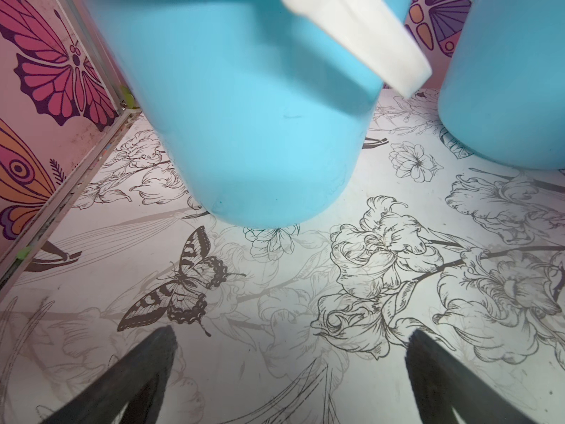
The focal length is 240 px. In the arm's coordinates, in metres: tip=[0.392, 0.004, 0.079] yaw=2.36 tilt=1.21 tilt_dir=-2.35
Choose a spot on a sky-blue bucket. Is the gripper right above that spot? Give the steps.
Sky-blue bucket: pixel (248, 129)
Spot straight below the gripper: (291, 376)
Error right in the image: about -0.020 m
Error up in the image: about 0.080 m
Image right, in the arm's axes = (cos(yaw), sin(yaw)) = (cos(2.36), sin(2.36)) = (-0.710, 0.704)
Image up, in the arm's axes = (-sin(yaw), cos(yaw)) = (-0.704, -0.710)
Move = error right * image right + error up * image up = -0.020 * (-0.710, 0.704) + 0.080 * (-0.704, -0.710) = (-0.042, -0.071) m
Target = tip + move = (0.392, 0.004) + (-0.042, -0.071) = (0.350, -0.067) m
Length of the move = sqrt((-0.042)^2 + (-0.071)^2) = 0.082 m
Lined up (within 0.02 m)? 0.082 >= 0.02, so no
